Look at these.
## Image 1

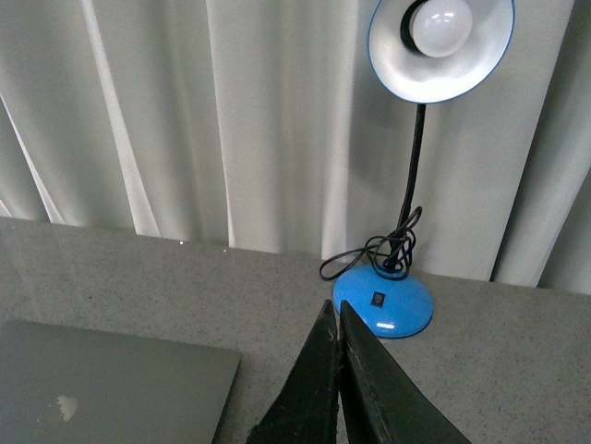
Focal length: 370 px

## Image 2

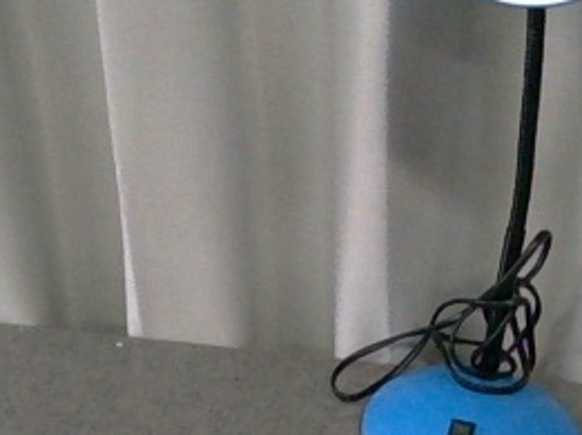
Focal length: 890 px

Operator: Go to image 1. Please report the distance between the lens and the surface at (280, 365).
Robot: 42 cm
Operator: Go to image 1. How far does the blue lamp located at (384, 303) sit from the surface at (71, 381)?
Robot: 37 cm
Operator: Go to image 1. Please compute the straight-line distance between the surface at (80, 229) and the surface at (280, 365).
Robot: 46 cm
